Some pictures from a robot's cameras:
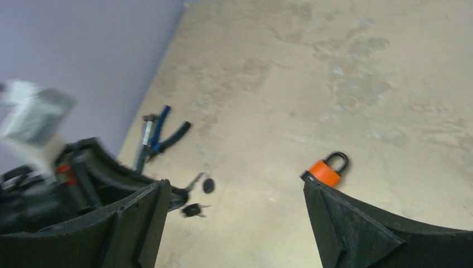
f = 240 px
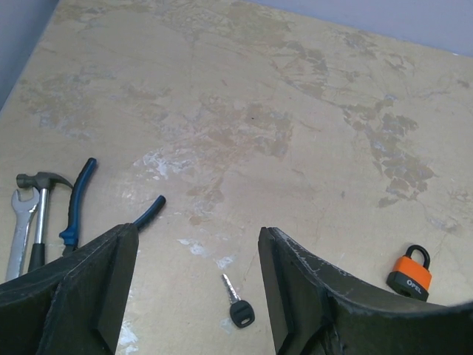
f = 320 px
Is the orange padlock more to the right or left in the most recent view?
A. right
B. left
A.
